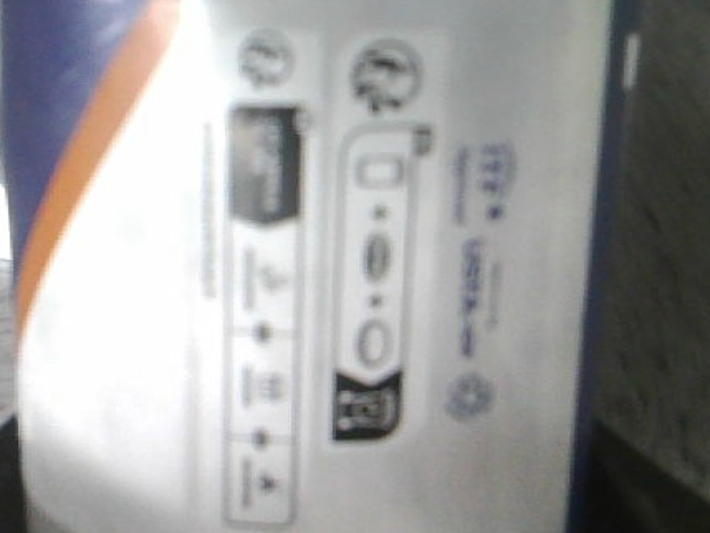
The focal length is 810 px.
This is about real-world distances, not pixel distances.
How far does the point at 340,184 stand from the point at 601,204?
2.9 cm

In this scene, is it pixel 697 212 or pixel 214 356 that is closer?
pixel 214 356

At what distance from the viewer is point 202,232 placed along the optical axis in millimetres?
70

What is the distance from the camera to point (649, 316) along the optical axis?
0.609 ft

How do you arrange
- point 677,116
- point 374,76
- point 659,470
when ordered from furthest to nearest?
point 677,116
point 659,470
point 374,76

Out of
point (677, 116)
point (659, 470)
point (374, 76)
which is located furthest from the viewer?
point (677, 116)

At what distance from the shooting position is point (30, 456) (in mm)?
83

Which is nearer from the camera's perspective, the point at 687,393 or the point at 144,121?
the point at 144,121

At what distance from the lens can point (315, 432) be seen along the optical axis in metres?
0.074

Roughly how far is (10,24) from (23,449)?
4.3 centimetres

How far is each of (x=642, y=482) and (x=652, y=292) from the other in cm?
10.5

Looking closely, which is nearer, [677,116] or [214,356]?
[214,356]

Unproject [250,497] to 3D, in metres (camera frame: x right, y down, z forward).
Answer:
(-0.009, 0.021, 0.075)

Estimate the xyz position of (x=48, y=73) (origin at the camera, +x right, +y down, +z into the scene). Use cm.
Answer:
(-2.7, -1.7, 7.0)

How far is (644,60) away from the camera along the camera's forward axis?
177 mm

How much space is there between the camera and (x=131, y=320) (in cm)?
7.3

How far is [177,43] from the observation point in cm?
6.6

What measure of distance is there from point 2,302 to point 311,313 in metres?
0.145

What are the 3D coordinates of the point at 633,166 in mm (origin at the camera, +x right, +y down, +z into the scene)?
(60, -22, 181)

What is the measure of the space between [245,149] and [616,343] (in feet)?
0.456

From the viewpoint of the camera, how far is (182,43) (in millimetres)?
66

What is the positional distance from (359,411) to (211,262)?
19mm

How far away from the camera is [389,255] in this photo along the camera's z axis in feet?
0.234
